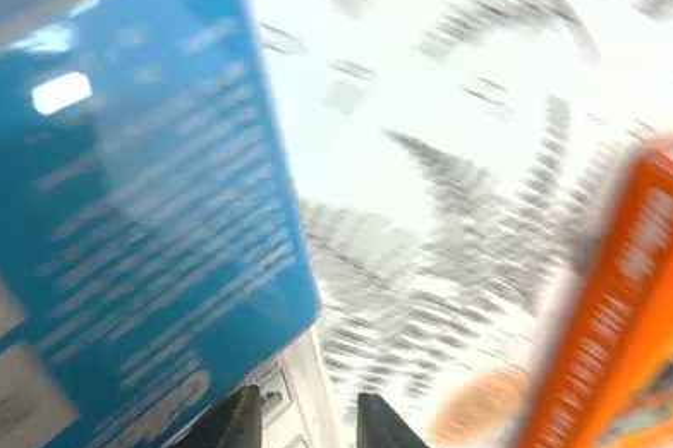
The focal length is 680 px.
quick check: the blue pack located at (42,253) left or right of the tool tip
A. left
B. right
A. left
